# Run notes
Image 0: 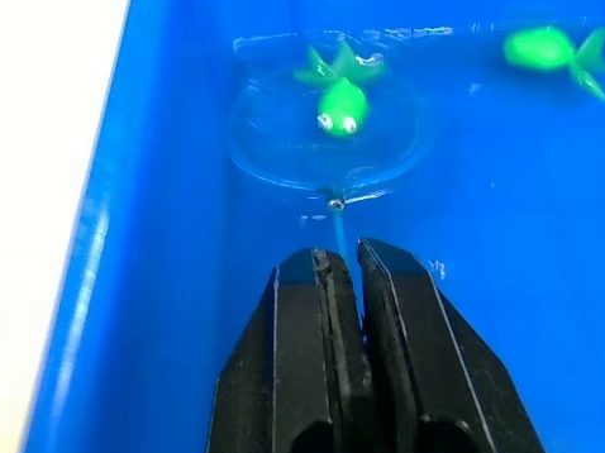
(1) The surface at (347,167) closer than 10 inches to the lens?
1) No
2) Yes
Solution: 2
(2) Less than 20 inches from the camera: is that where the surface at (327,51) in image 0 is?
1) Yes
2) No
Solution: 1
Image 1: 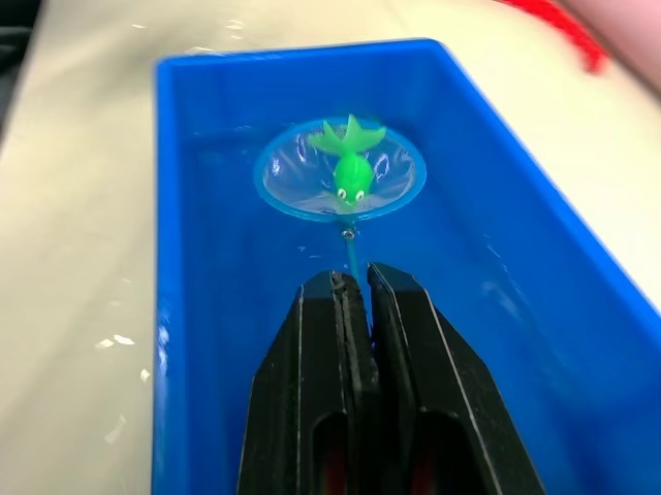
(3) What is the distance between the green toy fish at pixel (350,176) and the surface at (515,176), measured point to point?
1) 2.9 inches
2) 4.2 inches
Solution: 2
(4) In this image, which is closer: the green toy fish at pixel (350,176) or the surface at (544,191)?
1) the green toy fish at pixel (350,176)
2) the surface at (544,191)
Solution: 1
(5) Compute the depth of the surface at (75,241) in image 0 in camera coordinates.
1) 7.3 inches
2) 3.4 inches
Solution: 2
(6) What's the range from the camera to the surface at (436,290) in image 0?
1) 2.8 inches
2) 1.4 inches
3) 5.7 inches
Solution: 1
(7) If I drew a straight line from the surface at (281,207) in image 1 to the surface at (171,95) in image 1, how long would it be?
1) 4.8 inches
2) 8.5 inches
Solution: 1
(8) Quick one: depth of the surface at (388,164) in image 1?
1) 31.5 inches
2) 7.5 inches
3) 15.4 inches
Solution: 2
